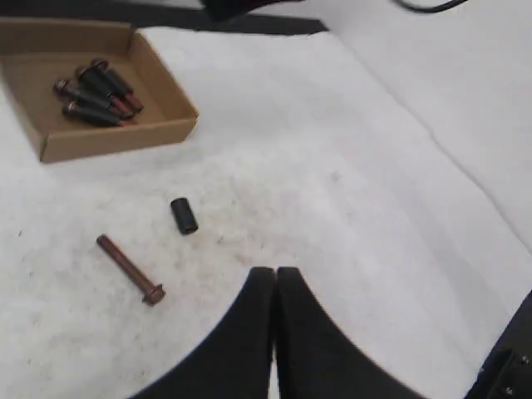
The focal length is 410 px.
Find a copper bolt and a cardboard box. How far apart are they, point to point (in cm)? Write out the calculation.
Copper bolt: pixel (154, 293), depth ≈ 32.7 cm
Cardboard box: pixel (41, 50), depth ≈ 44.1 cm
Offset across the image ≈ 27.3 cm
Depth offset = 44.1 − 32.7 = 11.4 cm
Total distance = √(offset across the image² + depth offset²) = √(27.3² + 11.4²) = 29.6 cm
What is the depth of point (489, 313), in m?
0.55
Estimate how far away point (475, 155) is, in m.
0.75
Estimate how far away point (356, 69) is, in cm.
82.4
